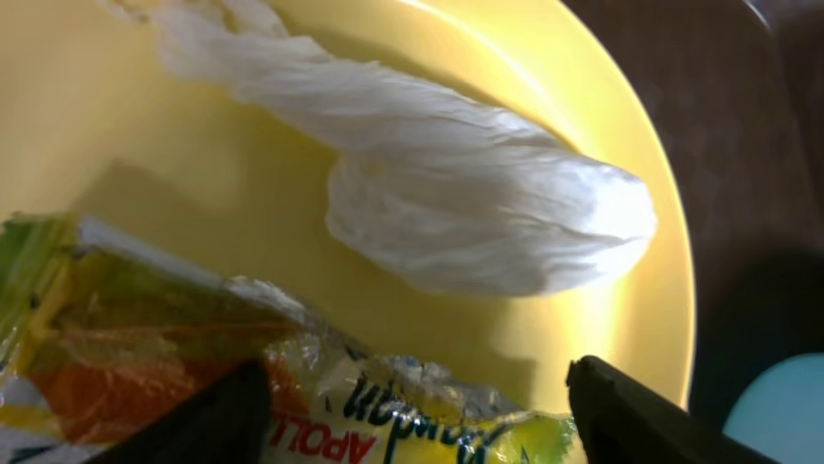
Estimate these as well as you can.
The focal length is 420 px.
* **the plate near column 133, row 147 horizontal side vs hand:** Left
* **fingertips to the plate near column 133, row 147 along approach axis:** 2.4 cm
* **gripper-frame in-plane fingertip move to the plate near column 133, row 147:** Left 6.5 cm, up 4.8 cm
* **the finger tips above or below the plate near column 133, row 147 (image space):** Below
